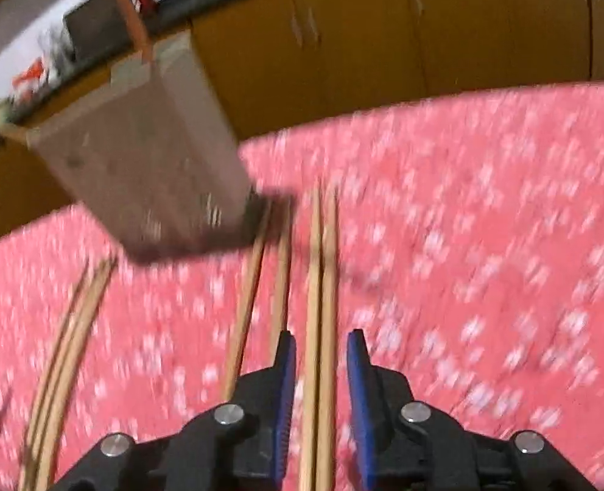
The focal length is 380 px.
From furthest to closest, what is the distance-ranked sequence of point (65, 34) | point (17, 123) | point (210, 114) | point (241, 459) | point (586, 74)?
point (65, 34) > point (17, 123) > point (586, 74) > point (210, 114) > point (241, 459)

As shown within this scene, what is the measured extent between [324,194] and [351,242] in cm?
5.8

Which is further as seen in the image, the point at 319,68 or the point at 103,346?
the point at 319,68

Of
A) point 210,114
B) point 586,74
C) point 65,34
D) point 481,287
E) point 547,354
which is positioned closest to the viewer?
point 547,354

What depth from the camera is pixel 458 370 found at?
0.159 m

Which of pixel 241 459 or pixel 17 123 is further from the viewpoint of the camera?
pixel 17 123

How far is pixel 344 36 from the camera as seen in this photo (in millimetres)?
1167

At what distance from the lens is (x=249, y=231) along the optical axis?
0.889 feet

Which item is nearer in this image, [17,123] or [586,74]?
[586,74]

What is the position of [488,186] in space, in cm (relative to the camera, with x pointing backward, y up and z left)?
(-23.8, 4.2, -13.0)

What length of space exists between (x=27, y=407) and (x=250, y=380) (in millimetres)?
274

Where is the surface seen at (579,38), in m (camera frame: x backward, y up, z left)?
(-1.045, 0.869, -1.127)

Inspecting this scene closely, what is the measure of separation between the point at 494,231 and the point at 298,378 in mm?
146

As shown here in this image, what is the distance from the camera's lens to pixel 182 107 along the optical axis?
0.199 meters

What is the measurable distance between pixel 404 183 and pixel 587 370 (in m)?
0.181

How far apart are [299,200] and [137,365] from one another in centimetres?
17.1

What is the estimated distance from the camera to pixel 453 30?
112.2 centimetres

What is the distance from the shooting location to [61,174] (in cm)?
23.6

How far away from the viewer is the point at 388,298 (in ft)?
0.666

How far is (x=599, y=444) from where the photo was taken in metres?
0.106

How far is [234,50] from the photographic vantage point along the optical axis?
1.200m

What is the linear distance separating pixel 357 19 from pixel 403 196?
115.0 cm

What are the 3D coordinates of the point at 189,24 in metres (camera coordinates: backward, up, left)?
(-1.122, 0.782, 0.408)
